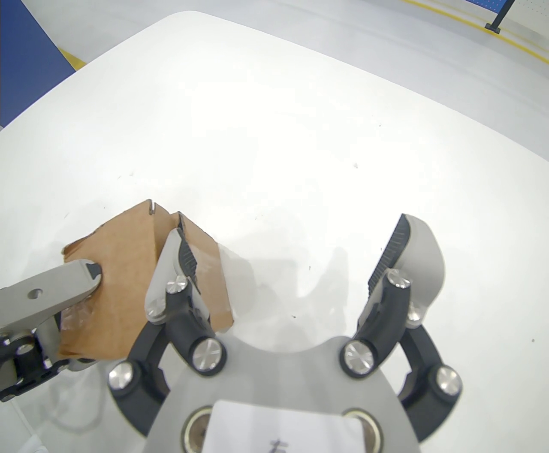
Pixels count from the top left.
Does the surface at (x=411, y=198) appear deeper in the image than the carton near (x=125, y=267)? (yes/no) yes
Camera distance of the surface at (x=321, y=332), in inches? 7.2
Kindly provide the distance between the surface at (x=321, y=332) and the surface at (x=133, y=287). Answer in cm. 15.3
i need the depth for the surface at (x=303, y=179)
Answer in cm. 24.7
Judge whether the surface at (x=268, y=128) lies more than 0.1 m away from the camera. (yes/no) yes
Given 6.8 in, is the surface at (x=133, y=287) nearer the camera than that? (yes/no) yes
